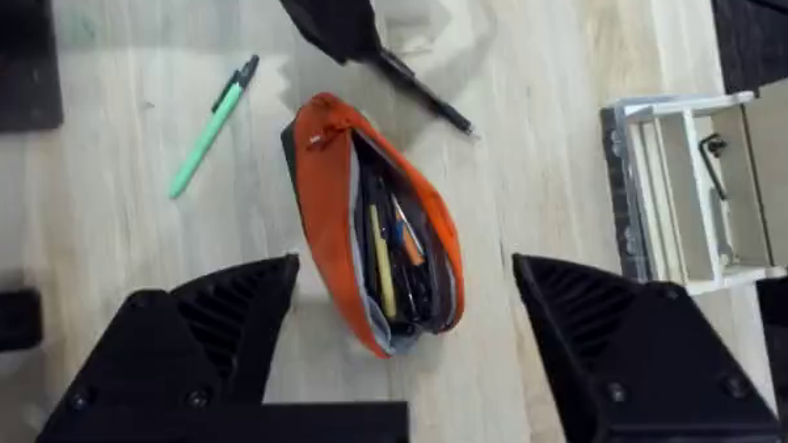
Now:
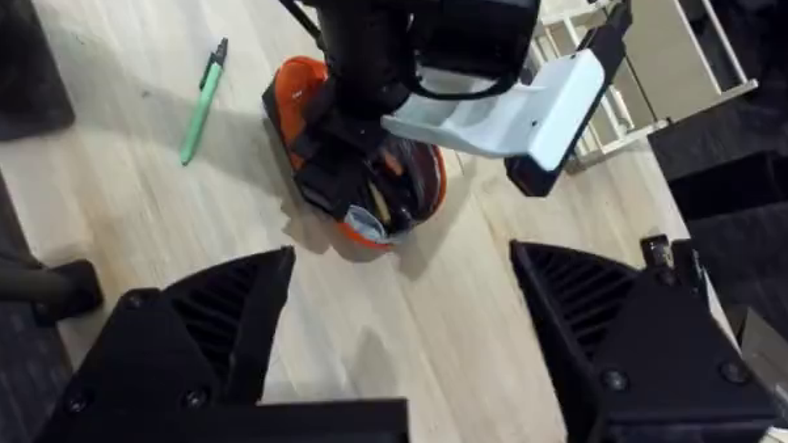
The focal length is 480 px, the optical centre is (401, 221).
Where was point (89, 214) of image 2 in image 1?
[51, 236]
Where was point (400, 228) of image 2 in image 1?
[407, 333]
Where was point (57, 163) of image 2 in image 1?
[29, 170]
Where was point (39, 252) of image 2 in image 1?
out of view
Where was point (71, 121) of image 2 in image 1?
[56, 125]
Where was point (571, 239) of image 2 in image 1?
hidden
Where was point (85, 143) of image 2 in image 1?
[66, 154]
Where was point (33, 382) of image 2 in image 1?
hidden
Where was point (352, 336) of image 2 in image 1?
hidden
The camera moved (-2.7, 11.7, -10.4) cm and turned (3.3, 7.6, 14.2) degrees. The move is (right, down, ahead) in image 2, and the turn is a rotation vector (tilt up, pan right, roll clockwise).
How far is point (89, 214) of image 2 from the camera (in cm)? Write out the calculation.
Match in image 1: (51, 236)
Lens distortion: small
Without the rotation = (51, 236) rotated by (-3.3, -7.6, -14.2) degrees = (-40, 372)
Parallax in y = 372 - 214 = 158 px
Pixels from centre = 372 - 221 = 151 px
Depth = (focal length × move down - pixels from centre × move ahead) / parallax = (480 × 11.7 - 151 × (-10.4)) / 158 = (5616 - (-1570.4)) / 158 = 7186.4 / 158 = 45.5 cm
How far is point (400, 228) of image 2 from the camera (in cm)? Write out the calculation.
Match in image 1: (407, 333)
Lens distortion: small
Without the rotation = (407, 333) rotated by (-3.3, -7.6, -14.2) degrees = (375, 366)
Parallax in y = 366 - 228 = 138 px
Pixels from centre = 366 - 221 = 145 px
Depth = (focal length × move down - pixels from centre × move ahead) / parallax = (480 × 11.7 - 145 × (-10.4)) / 138 = (5616 - (-1508)) / 138 = 7124 / 138 = 51.6 cm
